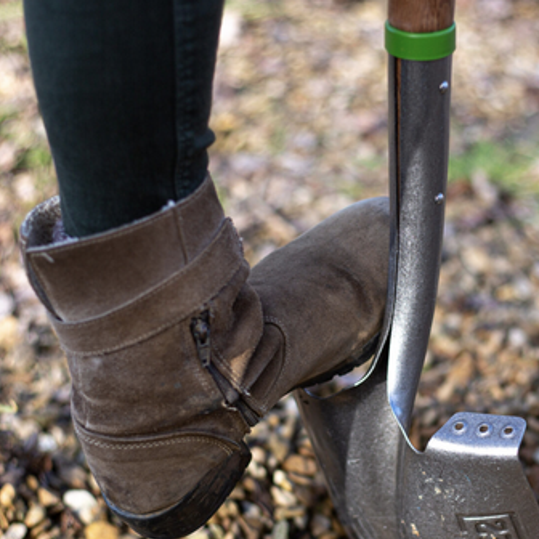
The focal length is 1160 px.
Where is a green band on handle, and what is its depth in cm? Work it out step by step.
Position in the image: (419, 44)
Opposite edges: (385, 42), (454, 44)
Apparent span = √((454 − 385)² + (44 − 42)²) = 69 px
Real span ≈ 3.9 cm
Distance from the camera = focal length × real span ÷ apparent span = 1160 × 3.9 ÷ 69 = 65.6 cm
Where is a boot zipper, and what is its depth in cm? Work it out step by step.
Position in the image: (215, 374)
Opposite edges: (193, 320), (251, 425)
Apparent span = √((251 − 193)² + (425 − 320)²) = 120 px
Real span ≈ 6.6 cm
Distance from the camera = focal length × real span ÷ apparent span = 1160 × 6.6 ÷ 120 = 63.8 cm
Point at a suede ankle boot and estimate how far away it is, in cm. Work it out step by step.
Position in the image: (198, 342)
Opposite edges: (76, 422), (387, 214)
Apparent span = √((387 − 76)² + (422 − 214)²) = 374 px
Real span ≈ 21.1 cm
Distance from the camera = focal length × real span ÷ apparent span = 1160 × 21.1 ÷ 374 = 65.4 cm
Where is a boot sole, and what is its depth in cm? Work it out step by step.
Position in the image: (190, 502)
Opposite edges: (138, 533), (251, 457)
Apparent span = √((251 − 138)² + (533 − 457)²) = 136 px
Real span ≈ 8.1 cm
Distance from the camera = focal length × real span ÷ apparent span = 1160 × 8.1 ÷ 136 = 69.1 cm
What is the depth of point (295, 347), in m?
0.699
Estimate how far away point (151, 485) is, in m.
0.668
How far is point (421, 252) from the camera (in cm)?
71.9
